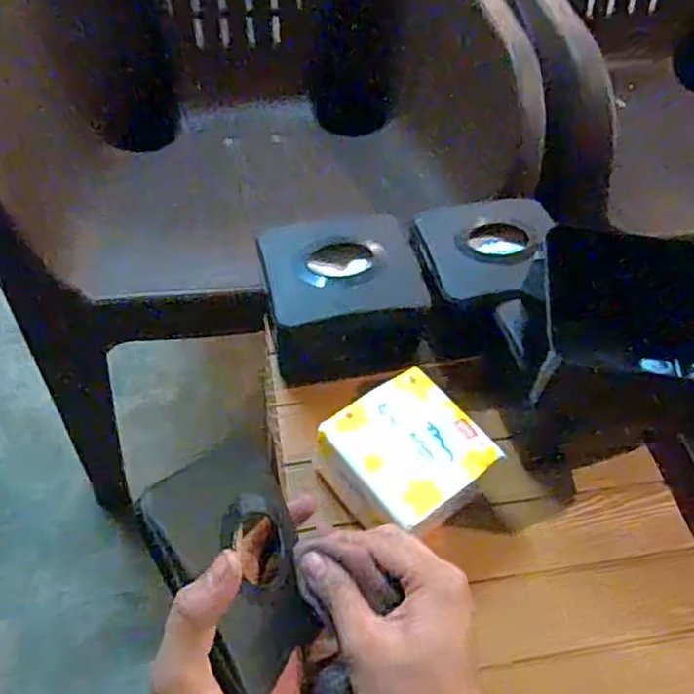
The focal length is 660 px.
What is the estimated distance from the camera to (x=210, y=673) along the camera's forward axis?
300 millimetres

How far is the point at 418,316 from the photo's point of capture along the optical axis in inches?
21.61

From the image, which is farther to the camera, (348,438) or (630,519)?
(630,519)

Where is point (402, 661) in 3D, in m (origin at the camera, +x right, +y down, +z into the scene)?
(0.028, 0.162, 0.340)

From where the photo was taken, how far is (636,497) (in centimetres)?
52.4

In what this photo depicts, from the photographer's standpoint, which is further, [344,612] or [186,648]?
[344,612]

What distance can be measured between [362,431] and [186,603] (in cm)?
20.2

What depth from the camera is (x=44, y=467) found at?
3.409 ft

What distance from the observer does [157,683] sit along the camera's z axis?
29.3 centimetres

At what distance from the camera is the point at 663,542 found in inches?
20.08

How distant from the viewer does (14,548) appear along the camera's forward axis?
95.6 centimetres

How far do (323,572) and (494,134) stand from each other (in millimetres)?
515

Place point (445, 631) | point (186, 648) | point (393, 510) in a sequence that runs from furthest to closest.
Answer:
point (393, 510), point (445, 631), point (186, 648)

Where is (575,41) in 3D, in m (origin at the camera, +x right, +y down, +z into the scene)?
(0.236, -0.316, 0.683)

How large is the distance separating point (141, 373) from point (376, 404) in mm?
862

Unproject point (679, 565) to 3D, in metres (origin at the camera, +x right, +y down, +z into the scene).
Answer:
(0.253, 0.166, 0.501)

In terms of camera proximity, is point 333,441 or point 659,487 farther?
point 659,487

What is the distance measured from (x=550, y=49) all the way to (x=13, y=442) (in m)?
0.962

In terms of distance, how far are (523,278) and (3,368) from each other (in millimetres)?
930

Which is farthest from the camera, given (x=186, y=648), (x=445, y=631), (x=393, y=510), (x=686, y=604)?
(x=686, y=604)

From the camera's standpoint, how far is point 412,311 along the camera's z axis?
21.63 inches

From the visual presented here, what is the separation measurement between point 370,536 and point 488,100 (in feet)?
1.666

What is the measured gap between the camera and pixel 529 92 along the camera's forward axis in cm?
66.1
